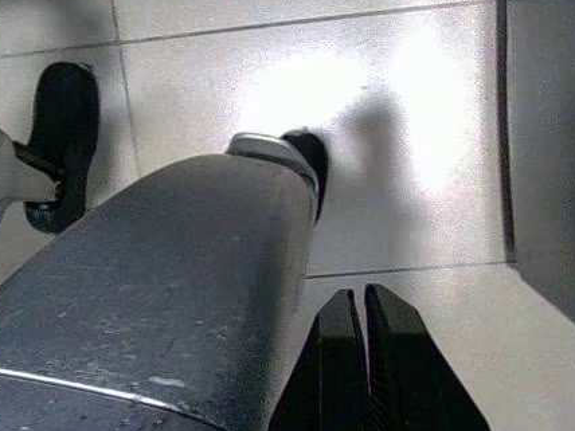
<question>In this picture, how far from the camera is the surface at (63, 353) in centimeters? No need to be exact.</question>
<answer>About 10 cm</answer>
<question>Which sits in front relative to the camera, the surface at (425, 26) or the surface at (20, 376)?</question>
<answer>The surface at (20, 376)</answer>
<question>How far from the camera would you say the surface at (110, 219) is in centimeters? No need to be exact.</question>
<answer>About 14 cm</answer>
